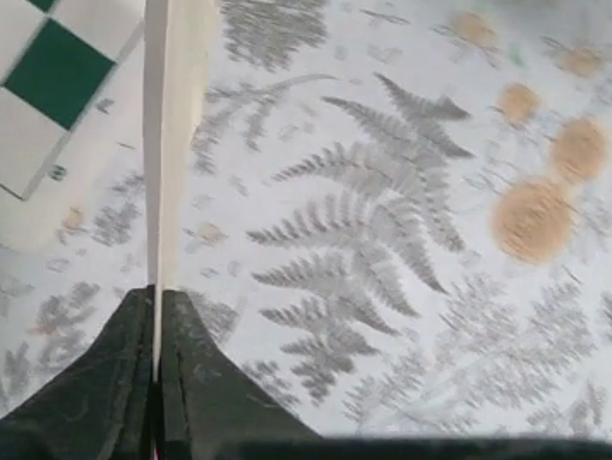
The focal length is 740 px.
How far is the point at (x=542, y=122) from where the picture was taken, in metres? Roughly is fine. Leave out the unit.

0.38

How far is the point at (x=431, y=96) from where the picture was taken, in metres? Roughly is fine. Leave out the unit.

0.36

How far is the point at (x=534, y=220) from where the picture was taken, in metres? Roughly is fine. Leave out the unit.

0.38

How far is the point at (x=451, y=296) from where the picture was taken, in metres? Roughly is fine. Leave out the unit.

0.38

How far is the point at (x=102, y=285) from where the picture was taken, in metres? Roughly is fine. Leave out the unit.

0.33

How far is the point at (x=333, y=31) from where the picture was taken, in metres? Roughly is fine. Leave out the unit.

0.35

